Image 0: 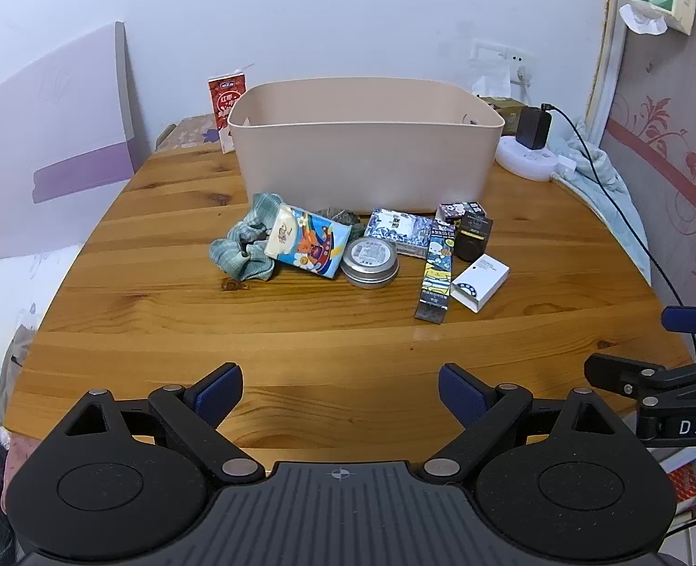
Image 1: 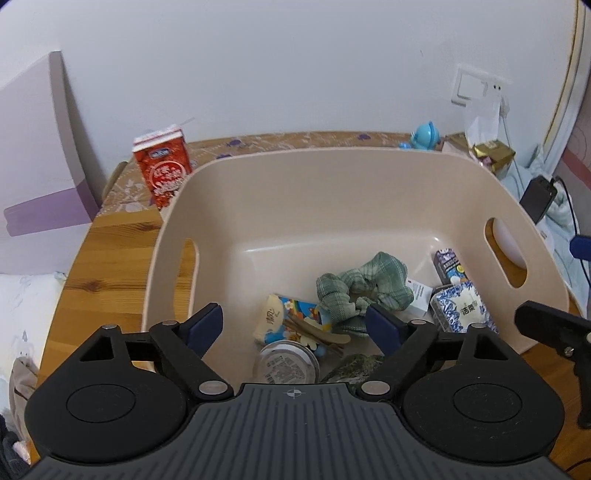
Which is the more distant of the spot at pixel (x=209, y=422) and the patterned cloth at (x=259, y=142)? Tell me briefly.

the patterned cloth at (x=259, y=142)

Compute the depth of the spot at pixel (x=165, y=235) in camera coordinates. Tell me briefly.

Maybe 17.5 cm.

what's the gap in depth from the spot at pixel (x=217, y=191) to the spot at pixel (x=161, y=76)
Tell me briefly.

14.2 cm more distance.

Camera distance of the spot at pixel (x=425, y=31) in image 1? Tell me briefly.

Close to 34.7 cm.

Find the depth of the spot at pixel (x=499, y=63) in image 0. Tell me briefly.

Estimated at 54.4 cm.

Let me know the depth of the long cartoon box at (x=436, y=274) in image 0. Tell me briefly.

It's about 28.2 cm away.

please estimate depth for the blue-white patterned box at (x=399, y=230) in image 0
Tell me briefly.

Close to 32.6 cm.

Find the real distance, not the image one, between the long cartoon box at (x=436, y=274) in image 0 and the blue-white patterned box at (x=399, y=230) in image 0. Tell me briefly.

It's about 6.6 cm.

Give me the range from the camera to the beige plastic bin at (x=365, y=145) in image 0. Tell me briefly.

Roughly 29.7 cm.

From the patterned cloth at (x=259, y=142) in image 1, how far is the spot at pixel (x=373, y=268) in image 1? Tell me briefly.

Roughly 33.8 cm.

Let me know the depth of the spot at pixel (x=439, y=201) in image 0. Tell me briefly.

I'd say 35.8 cm.

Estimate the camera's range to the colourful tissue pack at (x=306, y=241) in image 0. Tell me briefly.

Close to 28.7 cm.

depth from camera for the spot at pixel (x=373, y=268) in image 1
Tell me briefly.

25.1 cm, roughly.

